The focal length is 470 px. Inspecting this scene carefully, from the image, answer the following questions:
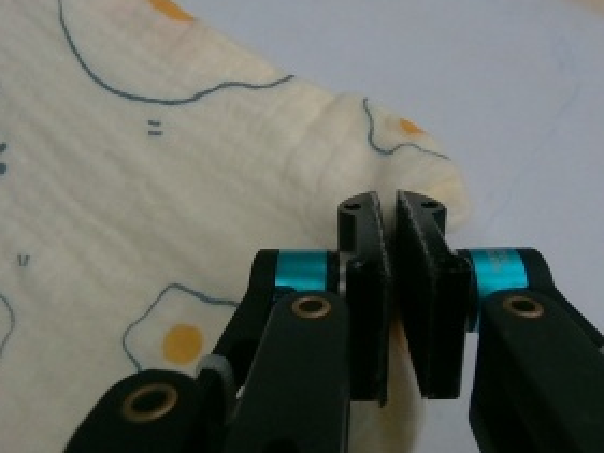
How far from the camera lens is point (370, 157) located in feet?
0.527

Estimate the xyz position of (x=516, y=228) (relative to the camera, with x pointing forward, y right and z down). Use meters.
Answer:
(0.146, 0.070, 0.001)

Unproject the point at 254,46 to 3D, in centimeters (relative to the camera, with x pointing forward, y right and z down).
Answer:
(18.8, -1.9, -7.3)

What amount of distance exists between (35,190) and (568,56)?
0.680 feet

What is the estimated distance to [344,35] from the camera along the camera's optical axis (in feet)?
0.629

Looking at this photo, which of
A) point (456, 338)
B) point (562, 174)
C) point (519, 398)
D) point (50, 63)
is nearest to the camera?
point (519, 398)

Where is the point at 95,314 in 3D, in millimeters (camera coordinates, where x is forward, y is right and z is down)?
(123, -52, 22)

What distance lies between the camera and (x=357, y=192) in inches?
5.97

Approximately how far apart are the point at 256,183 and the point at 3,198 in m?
0.077

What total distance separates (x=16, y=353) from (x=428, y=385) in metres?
0.096

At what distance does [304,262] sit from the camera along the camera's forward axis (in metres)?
0.088

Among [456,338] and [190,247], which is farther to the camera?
[190,247]

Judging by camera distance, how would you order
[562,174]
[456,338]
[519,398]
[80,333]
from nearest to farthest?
[519,398], [456,338], [80,333], [562,174]

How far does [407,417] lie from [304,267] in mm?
40

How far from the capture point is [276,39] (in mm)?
191

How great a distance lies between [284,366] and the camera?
0.195 feet

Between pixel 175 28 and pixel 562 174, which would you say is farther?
pixel 175 28

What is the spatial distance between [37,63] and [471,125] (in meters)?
0.165

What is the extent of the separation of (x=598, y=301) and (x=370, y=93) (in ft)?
0.345

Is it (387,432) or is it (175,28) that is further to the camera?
(175,28)

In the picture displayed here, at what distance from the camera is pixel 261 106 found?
0.171 metres

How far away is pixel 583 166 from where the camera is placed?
15.8 cm

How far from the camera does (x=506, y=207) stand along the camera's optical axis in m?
0.150
